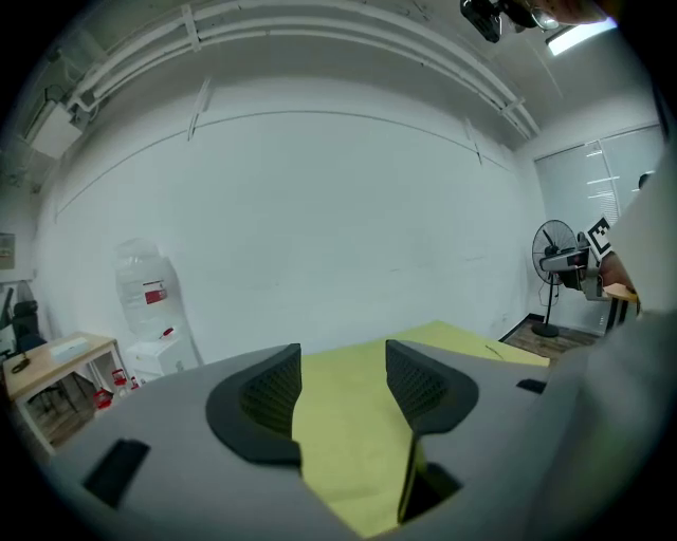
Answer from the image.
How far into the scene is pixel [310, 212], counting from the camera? 0.815 m
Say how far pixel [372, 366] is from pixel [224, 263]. 0.843 m
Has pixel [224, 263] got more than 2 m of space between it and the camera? Nope
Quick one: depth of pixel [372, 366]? 0.537 m
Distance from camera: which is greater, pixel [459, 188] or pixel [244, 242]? Pixel [459, 188]
